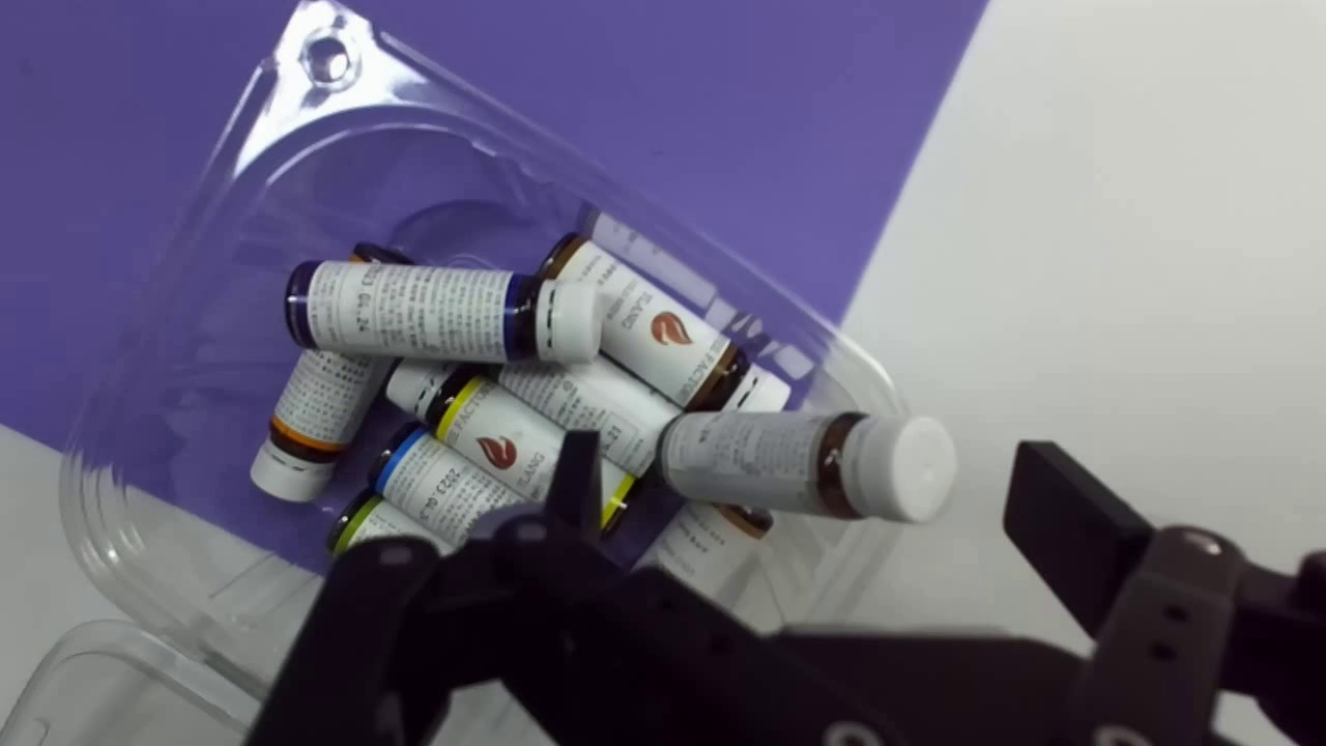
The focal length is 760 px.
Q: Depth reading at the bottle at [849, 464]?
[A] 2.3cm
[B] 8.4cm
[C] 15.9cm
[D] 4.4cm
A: [C] 15.9cm
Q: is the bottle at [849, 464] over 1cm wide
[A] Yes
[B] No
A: [A] Yes
